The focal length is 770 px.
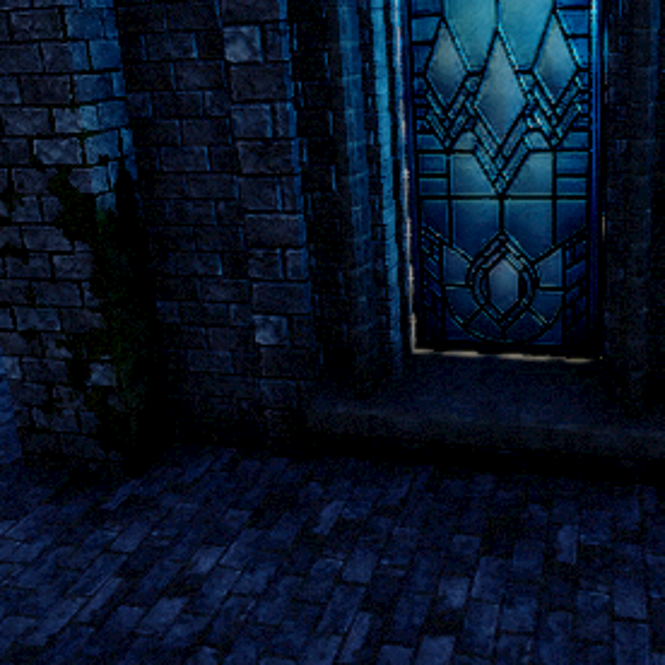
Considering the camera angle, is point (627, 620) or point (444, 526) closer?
point (627, 620)

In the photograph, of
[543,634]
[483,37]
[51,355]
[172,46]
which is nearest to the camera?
[543,634]

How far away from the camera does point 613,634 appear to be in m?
3.95

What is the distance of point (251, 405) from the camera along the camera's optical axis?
5.89 m

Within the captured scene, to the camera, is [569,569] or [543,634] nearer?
[543,634]

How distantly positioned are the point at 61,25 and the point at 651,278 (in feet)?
12.8

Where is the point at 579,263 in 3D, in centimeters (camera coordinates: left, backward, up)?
(-168, -504, 47)

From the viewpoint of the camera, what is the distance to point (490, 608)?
4.23m

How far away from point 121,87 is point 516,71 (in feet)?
8.69

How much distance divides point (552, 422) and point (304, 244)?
6.51 ft

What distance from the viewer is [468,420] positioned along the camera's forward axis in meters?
4.90

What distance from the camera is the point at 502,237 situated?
5.15 meters

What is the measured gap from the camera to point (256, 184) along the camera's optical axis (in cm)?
513

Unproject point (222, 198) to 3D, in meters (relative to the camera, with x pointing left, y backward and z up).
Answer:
(0.73, -5.33, 0.94)

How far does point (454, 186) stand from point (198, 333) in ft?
7.06

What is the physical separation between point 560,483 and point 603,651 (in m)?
1.46

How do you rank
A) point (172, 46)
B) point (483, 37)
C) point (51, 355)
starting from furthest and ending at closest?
point (51, 355) > point (172, 46) > point (483, 37)

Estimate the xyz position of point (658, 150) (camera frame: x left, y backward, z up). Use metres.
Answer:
(-1.92, -4.24, 1.07)

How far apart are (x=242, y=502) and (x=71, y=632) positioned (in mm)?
1296

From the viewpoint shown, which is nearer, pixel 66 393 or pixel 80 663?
pixel 80 663

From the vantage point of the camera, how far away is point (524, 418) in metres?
4.81

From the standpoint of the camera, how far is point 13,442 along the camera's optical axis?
6533mm

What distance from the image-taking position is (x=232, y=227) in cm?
539
